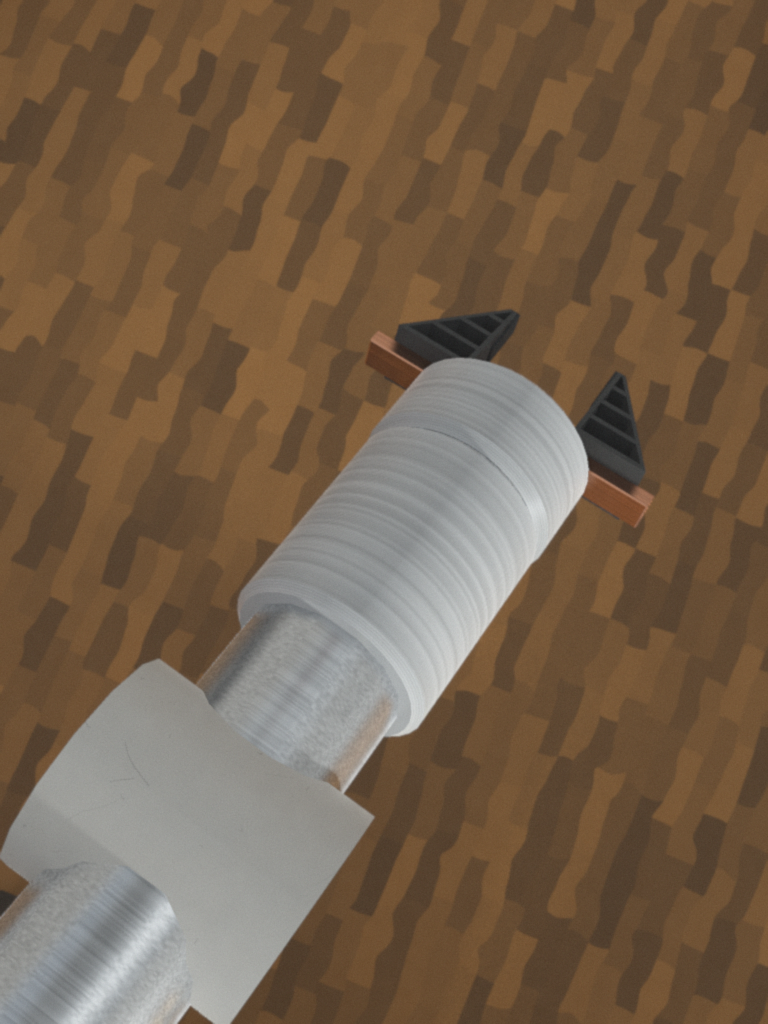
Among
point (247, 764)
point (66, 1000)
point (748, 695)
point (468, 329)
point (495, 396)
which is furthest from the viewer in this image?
point (748, 695)

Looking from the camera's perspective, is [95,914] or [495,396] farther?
[495,396]

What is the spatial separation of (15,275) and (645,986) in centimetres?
91.7

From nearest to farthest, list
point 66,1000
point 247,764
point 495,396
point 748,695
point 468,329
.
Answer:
point 66,1000 < point 247,764 < point 495,396 < point 468,329 < point 748,695

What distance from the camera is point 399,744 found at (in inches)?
53.87

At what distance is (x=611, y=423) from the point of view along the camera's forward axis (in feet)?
1.721

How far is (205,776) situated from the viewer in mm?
389

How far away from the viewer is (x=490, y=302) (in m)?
1.450

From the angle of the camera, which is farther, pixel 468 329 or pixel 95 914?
pixel 468 329

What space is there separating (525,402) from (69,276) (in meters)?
1.059

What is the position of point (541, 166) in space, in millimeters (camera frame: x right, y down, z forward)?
(161, -352, 1478)

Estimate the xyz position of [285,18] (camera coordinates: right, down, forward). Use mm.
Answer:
(-103, -514, 1508)

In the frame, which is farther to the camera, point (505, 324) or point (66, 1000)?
point (505, 324)

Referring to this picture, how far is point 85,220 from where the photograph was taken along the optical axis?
1.466 meters

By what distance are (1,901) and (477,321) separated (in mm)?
933

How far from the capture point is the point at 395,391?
4.701ft

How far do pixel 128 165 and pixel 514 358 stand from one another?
44.1 cm

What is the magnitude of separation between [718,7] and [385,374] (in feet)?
3.755

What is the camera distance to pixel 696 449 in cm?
142.2

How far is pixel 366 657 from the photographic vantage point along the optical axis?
43.1 cm

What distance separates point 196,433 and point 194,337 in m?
0.098

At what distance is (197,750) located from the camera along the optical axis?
39.3cm

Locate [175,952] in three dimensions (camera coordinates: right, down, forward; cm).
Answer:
(-5.5, 11.5, 37.9)
